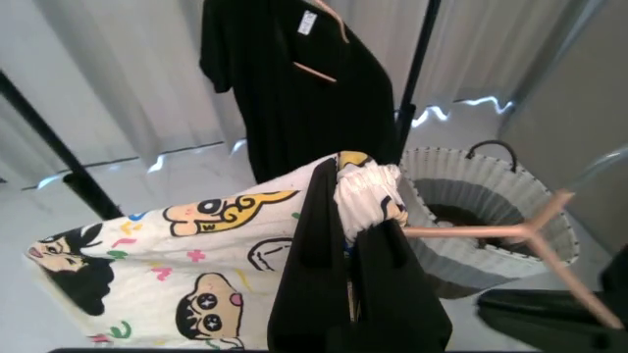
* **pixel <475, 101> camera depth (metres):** 1.91
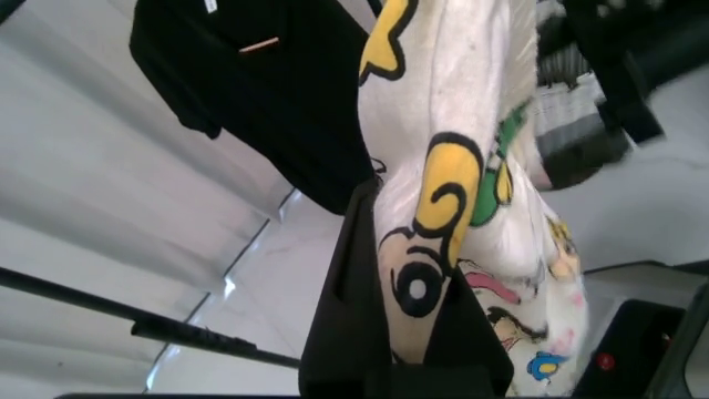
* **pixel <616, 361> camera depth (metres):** 0.66
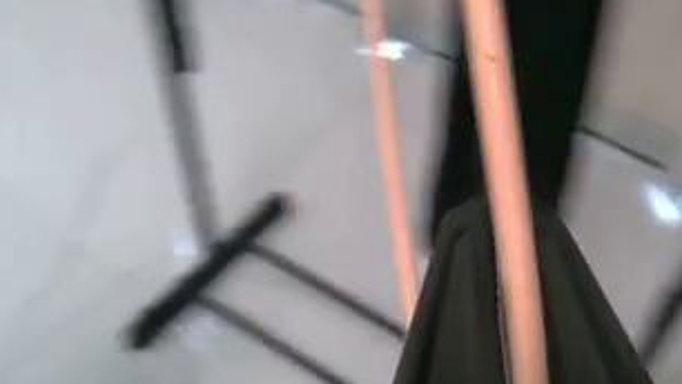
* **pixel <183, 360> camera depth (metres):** 1.24
